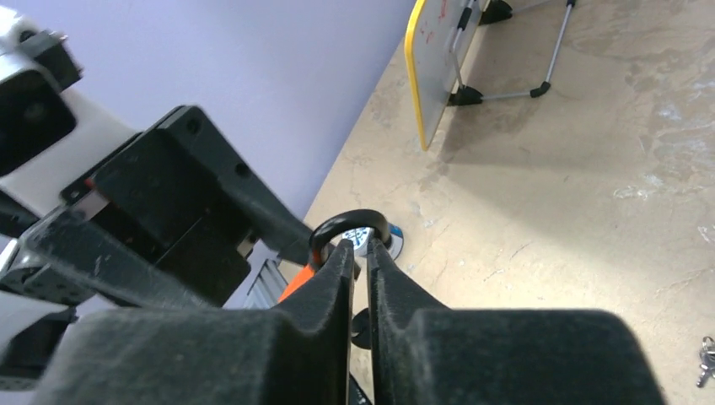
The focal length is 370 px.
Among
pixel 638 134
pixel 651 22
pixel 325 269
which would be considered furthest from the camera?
pixel 651 22

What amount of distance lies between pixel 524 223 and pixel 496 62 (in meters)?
0.268

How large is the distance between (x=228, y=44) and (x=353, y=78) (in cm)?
26.0

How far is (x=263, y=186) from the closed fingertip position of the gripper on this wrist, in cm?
7.5

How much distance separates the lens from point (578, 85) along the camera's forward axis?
0.437 metres

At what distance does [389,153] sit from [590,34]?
1.110 feet

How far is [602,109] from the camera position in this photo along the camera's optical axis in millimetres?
406

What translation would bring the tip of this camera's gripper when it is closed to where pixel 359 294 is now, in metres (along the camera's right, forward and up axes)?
(-0.006, 0.433, -0.122)

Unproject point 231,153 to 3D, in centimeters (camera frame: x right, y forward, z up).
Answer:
(-7.0, 19.3, 2.9)

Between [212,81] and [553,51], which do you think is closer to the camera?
[553,51]

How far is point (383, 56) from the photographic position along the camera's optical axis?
0.802m

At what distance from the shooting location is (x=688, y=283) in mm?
301

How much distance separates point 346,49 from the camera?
75.6 centimetres

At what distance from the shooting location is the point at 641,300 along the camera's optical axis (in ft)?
1.048

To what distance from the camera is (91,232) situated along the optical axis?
155mm

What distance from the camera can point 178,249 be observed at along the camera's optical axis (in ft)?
0.642

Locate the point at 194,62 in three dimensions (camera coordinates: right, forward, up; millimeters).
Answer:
(-294, 628, 253)

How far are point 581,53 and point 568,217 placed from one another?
0.710ft

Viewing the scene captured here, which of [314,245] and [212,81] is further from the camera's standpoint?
[212,81]

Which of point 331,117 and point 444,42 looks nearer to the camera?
point 444,42

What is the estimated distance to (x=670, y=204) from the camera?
0.329m

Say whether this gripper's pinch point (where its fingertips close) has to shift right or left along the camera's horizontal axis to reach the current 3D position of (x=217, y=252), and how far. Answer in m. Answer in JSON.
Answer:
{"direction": "left", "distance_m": 0.084}

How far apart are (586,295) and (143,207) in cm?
37.7

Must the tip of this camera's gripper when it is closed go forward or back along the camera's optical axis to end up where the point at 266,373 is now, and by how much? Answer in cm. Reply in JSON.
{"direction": "back", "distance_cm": 11.6}

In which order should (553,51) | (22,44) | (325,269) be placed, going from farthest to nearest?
(553,51)
(22,44)
(325,269)

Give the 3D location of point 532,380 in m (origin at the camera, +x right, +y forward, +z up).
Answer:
(0.014, 0.031, -0.015)

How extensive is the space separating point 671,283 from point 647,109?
0.180m
